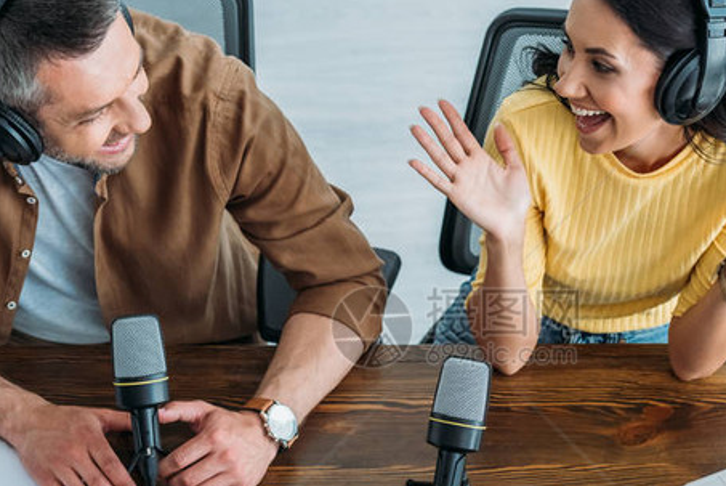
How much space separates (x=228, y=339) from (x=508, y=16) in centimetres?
66

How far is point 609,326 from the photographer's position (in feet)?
6.64

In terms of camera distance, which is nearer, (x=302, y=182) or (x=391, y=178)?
(x=302, y=182)

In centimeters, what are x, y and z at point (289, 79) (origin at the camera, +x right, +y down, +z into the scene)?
(-18, -41, 338)

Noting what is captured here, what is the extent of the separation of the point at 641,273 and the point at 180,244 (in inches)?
26.1

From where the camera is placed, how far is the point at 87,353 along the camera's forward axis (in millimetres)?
1724

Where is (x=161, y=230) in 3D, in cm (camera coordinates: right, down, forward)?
(-27, -2, 184)

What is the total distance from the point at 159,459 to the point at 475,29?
217cm

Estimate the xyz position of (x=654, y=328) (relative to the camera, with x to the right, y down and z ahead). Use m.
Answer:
(0.46, 0.13, 2.07)

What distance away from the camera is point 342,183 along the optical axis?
315cm

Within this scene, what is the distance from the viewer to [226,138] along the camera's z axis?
1750 mm

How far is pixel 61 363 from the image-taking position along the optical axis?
1707 millimetres

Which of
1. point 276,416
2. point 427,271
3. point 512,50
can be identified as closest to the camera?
point 276,416

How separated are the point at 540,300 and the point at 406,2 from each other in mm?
1767

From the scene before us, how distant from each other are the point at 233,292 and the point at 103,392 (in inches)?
16.6

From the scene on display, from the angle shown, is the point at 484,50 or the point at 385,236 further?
the point at 385,236

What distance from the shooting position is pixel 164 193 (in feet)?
5.95

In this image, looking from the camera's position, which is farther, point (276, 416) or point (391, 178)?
point (391, 178)

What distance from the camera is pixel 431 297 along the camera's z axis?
2.85 m

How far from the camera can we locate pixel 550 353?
174 cm

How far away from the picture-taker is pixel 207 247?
6.09 ft

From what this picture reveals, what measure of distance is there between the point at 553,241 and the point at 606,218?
82 mm

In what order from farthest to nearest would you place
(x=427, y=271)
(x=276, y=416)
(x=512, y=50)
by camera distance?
1. (x=427, y=271)
2. (x=512, y=50)
3. (x=276, y=416)
